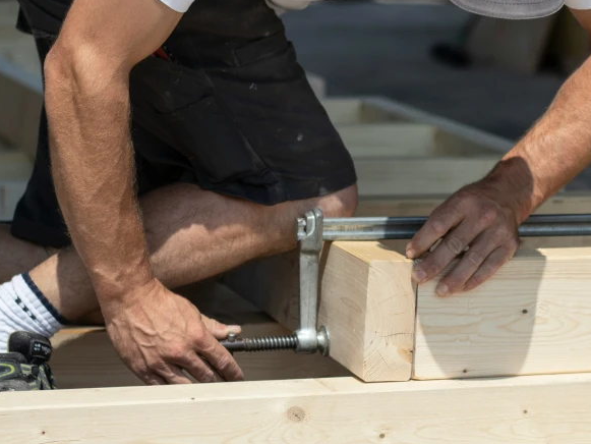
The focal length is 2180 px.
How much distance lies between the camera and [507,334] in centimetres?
394

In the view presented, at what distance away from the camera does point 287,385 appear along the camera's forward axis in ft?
12.5

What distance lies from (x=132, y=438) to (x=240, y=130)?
1.06 metres

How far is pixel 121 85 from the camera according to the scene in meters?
3.70

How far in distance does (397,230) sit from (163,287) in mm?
450

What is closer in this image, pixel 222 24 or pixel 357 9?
pixel 222 24

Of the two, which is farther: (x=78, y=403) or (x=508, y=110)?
(x=508, y=110)

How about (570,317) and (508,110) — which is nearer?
(570,317)

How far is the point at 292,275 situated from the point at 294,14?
1015 inches

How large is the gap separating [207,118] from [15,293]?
528mm

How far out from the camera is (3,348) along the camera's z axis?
4.25m

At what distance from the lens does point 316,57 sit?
2030 cm

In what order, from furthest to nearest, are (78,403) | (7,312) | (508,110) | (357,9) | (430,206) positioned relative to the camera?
(357,9), (508,110), (430,206), (7,312), (78,403)

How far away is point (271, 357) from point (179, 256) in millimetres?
409

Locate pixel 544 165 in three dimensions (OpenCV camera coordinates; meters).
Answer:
(0.48, -0.11, 4.22)

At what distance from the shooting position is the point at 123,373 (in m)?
4.65

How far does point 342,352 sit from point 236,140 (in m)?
0.64

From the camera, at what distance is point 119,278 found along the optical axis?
390 centimetres

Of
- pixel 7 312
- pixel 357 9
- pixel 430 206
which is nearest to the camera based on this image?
pixel 7 312

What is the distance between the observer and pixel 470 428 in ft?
12.8

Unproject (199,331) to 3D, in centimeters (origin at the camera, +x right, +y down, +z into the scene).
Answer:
(-18, 20, 402)

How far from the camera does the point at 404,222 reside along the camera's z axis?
407 cm

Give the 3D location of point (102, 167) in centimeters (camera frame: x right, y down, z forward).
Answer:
(-33, -9, 376)
